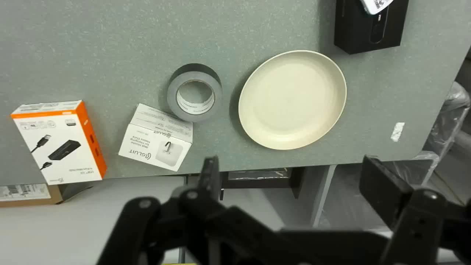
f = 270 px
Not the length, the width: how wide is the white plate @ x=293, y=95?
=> 250 mm
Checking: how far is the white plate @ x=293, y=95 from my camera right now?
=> 637 mm
